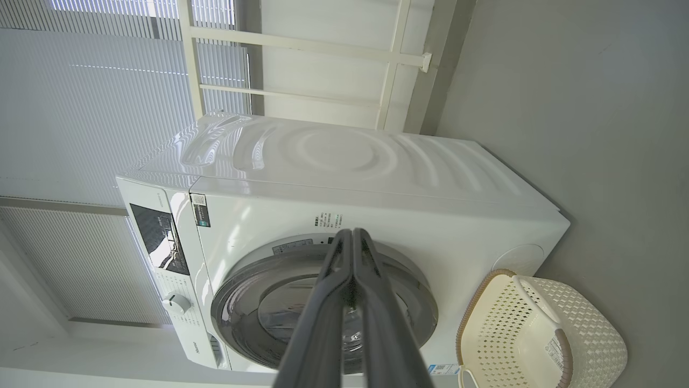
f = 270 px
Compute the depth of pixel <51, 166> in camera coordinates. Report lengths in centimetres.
The depth is 132.9 cm.
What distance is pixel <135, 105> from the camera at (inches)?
46.9 in or so.
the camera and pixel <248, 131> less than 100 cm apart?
Yes.
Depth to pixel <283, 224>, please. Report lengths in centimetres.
44.4 cm, roughly.
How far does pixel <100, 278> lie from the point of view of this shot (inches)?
Roughly 69.6 in.
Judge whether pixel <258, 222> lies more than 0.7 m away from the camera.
No.
